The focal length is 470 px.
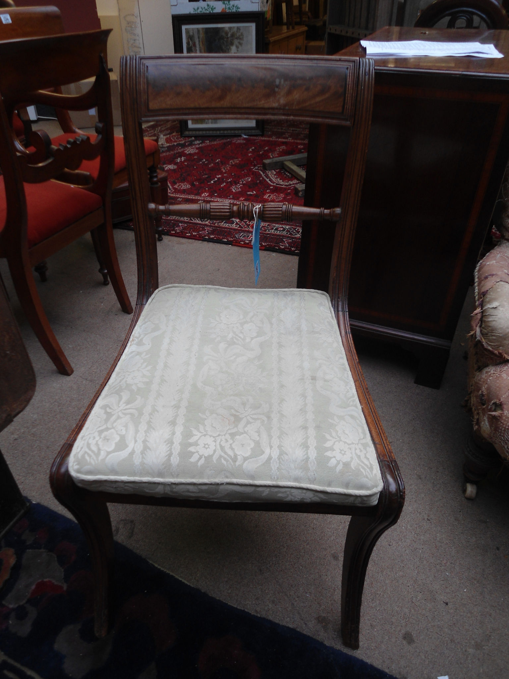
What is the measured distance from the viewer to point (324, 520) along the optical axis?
3.86 feet

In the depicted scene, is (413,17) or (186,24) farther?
(186,24)

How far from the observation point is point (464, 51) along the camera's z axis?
4.38ft

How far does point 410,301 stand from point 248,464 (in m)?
0.96

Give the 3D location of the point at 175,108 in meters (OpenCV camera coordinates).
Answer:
(-0.16, -0.46, 0.93)

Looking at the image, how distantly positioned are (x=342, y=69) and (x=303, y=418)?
2.18ft

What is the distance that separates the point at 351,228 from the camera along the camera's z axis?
39.3 inches

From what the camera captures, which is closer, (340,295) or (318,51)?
(340,295)

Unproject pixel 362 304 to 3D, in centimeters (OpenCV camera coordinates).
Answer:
(36, -12, 154)

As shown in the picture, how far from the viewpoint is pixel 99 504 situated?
818 millimetres

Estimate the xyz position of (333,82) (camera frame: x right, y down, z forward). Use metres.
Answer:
(0.15, -0.50, 0.90)

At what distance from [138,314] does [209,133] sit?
3170 millimetres

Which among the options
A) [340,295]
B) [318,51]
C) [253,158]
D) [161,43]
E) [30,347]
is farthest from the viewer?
[318,51]

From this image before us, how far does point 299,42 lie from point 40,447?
16.0ft

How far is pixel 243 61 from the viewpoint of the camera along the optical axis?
92cm

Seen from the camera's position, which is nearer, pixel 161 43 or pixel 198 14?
pixel 198 14

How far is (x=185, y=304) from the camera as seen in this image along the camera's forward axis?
1.00 meters

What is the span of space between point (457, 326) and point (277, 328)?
1092 millimetres

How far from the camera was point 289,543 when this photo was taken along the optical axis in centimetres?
113

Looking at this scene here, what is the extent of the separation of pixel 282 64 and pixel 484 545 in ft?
3.84

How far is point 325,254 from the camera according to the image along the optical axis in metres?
1.52

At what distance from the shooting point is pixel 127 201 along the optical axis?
2.31 m

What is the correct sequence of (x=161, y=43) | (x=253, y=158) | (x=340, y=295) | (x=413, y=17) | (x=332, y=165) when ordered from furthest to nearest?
(x=161, y=43) > (x=253, y=158) > (x=413, y=17) > (x=332, y=165) > (x=340, y=295)
